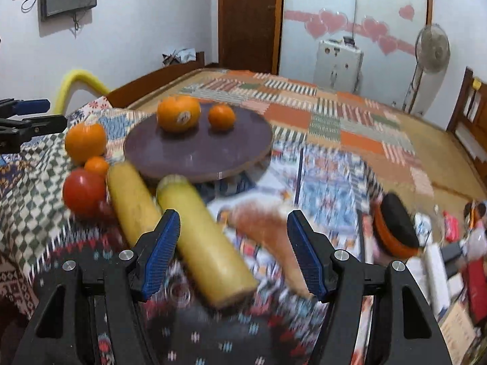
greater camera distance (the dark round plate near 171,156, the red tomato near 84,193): The dark round plate
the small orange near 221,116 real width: 3.9 cm
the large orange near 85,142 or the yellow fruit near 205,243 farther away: The large orange
